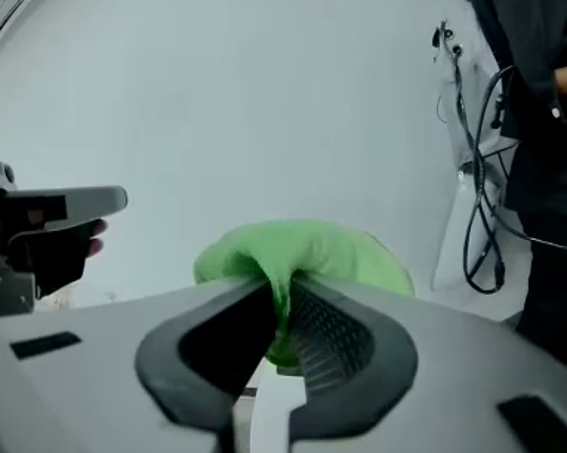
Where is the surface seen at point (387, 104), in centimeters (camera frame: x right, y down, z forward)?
(33.9, -37.7, 60.1)

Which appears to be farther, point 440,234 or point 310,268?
point 440,234

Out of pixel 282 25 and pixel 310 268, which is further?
pixel 282 25

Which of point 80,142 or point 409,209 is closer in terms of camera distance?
point 409,209

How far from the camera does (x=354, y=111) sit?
0.622 m

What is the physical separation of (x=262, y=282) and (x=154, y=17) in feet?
3.682

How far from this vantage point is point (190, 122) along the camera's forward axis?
2.299ft

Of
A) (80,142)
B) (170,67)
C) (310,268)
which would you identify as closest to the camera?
(310,268)

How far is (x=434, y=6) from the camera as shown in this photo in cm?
45.7

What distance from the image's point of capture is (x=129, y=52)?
643 mm

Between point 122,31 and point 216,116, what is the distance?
679 millimetres

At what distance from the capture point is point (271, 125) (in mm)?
669

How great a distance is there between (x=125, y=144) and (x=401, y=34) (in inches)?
45.14

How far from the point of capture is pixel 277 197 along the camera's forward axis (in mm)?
739

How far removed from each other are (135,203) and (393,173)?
987 mm

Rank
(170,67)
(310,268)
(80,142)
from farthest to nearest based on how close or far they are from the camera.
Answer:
(80,142) > (170,67) > (310,268)

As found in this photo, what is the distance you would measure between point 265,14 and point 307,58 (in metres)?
0.240

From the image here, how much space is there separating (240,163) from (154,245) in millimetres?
511

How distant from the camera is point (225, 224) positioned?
2.607 feet

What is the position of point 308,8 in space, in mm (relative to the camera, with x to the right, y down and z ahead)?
(88, -734, 525)

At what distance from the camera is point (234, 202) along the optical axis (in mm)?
765

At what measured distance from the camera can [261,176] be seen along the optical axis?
0.725m

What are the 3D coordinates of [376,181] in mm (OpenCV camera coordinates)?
(303, -137, 679)
